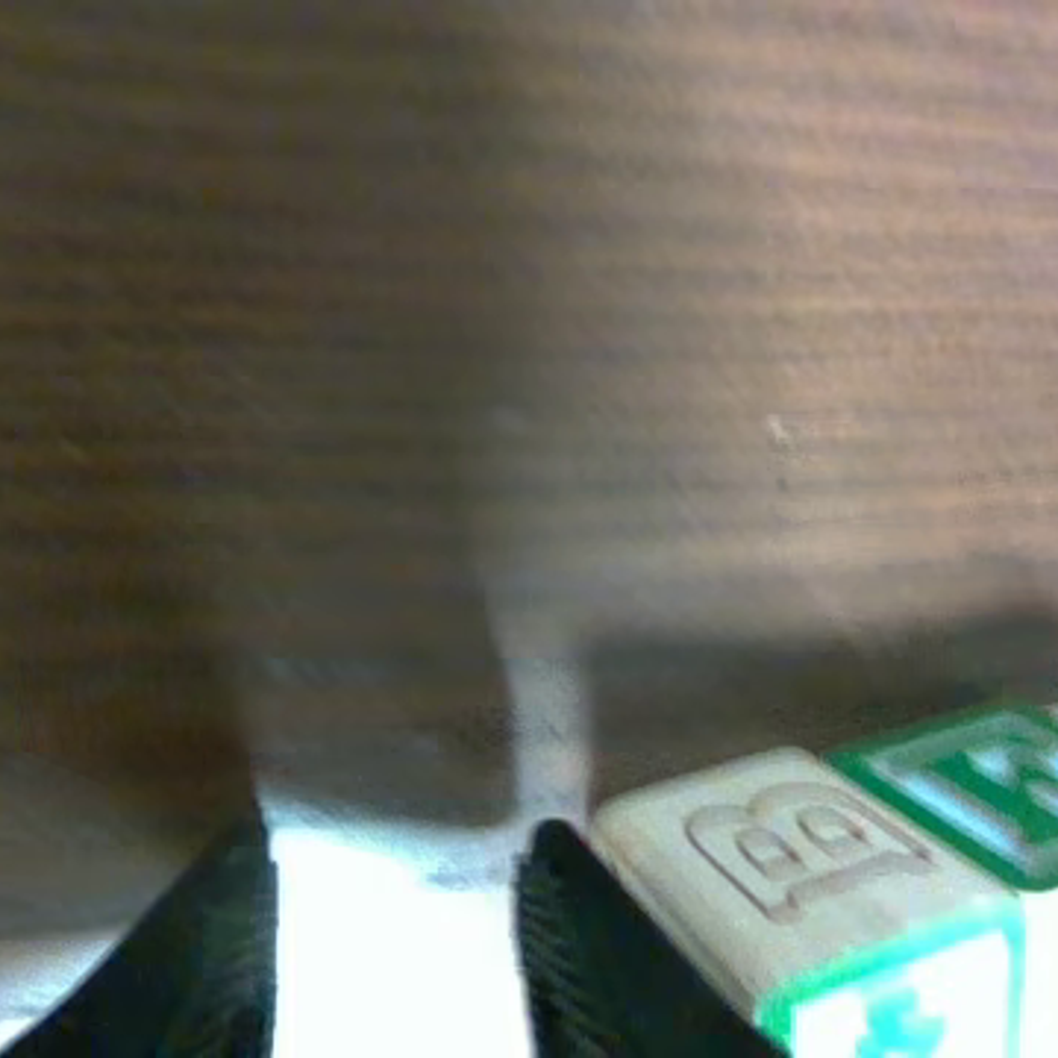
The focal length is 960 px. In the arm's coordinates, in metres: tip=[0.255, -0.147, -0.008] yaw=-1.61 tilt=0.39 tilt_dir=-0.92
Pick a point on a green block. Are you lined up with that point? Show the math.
Green block: pixel (1047, 806)
Spot straight below the gripper: (370, 838)
Offset right in the picture: about 0.062 m
Offset up in the picture: about 0.007 m
Picture right, in the arm's axes = (cos(yaw), sin(yaw)) = (cos(-1.61), sin(-1.61)) = (-0.039, -0.999)
Picture up, in the arm's axes = (-sin(yaw), cos(yaw)) = (0.999, -0.039)
Move = offset right * picture right + offset up * picture up = 0.062 * (-0.039, -0.999) + 0.007 * (0.999, -0.039) = (0.005, -0.062) m
New position = tip + move = (0.255, -0.147) + (0.005, -0.062) = (0.260, -0.209) m
Length of the move = sqrt(0.005^2 + (-0.062)^2) = 0.062 m
Lined up (within 0.02 m)? 0.062 >= 0.02, so no
